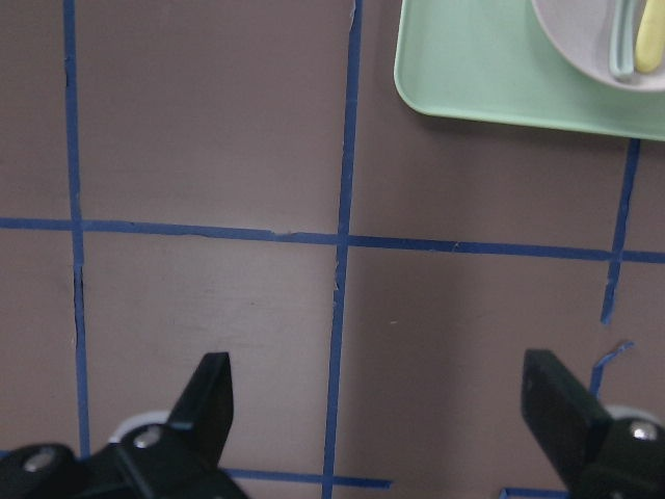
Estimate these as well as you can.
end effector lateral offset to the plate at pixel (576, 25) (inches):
6.7 right
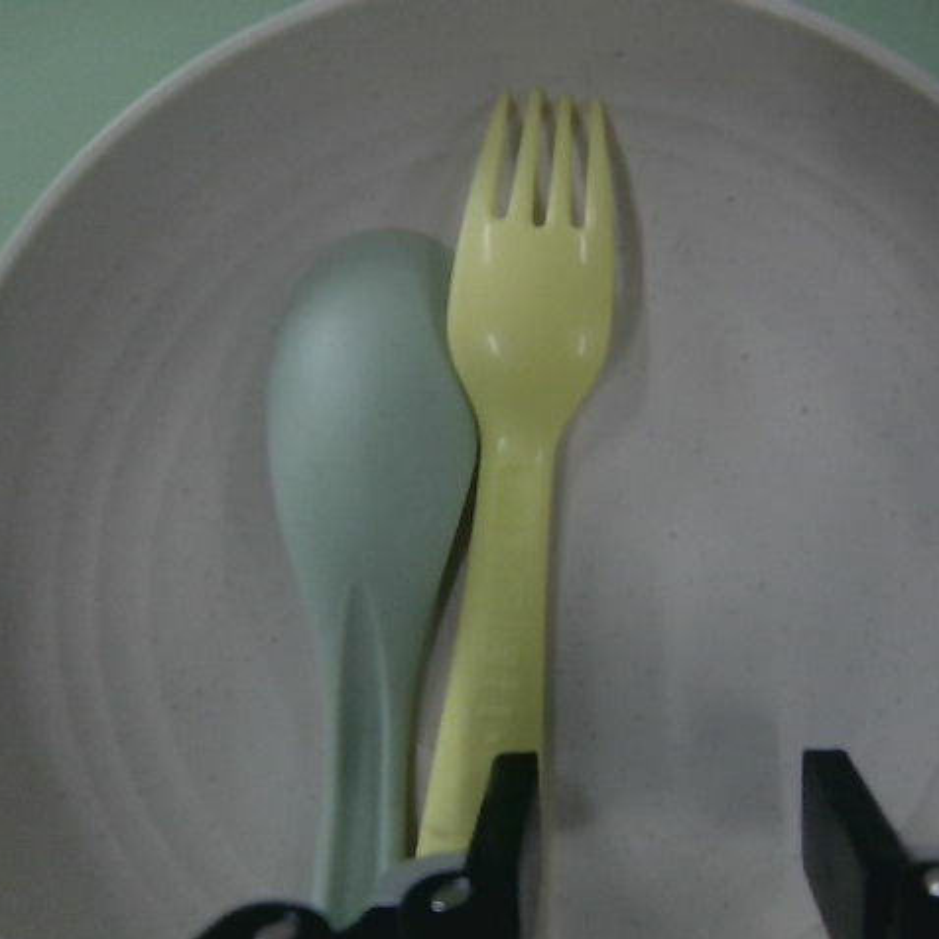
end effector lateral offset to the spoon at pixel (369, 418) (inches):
2.1 left
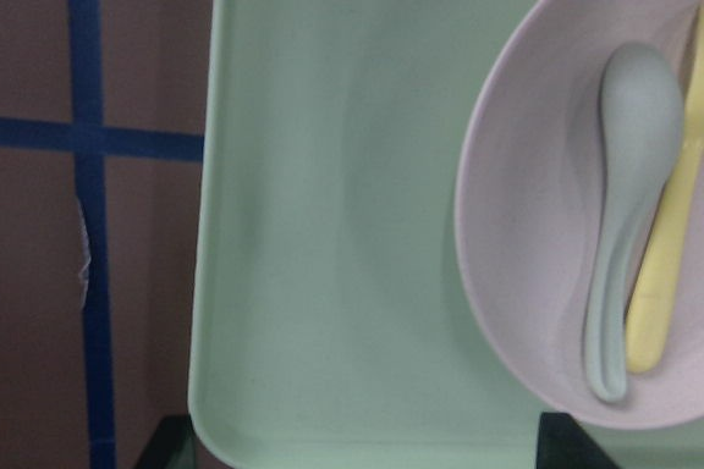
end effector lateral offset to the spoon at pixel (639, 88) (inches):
4.3 right
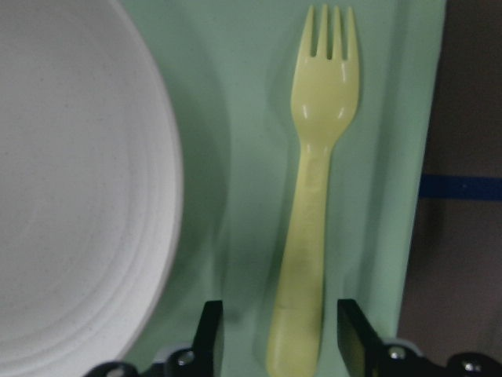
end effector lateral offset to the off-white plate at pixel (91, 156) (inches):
3.2 left
